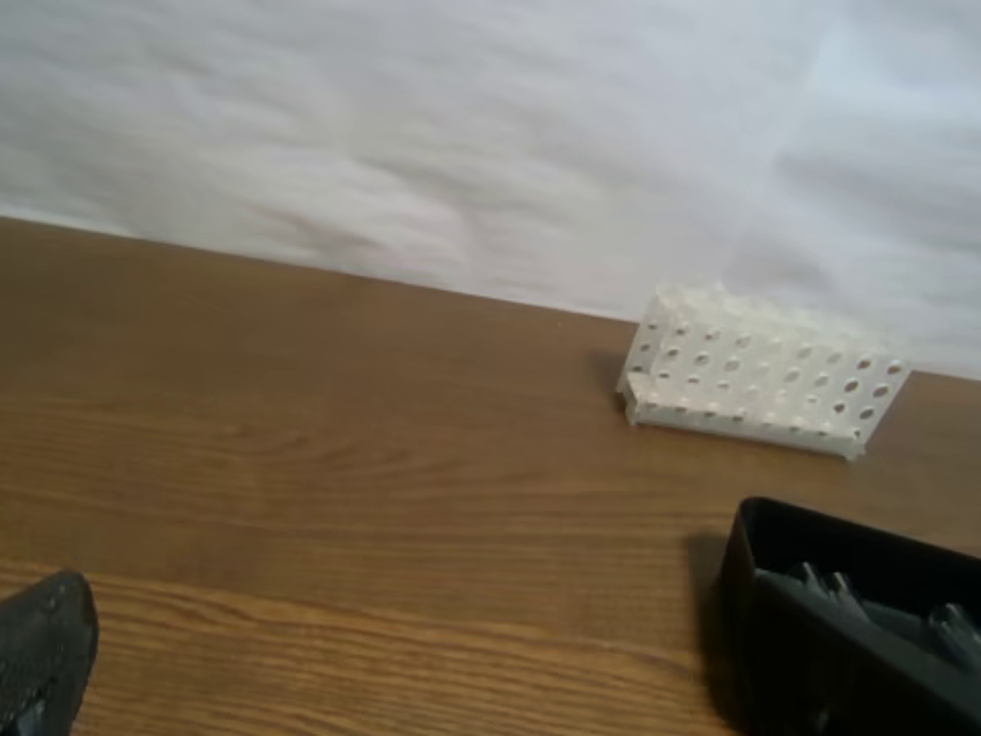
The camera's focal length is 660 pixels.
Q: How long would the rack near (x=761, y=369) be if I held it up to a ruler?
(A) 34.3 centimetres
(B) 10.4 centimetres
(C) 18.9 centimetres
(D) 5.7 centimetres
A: C
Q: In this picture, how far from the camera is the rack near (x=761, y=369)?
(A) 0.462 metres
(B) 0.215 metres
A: A
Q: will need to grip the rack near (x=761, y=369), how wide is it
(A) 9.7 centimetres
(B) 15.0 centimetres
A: A
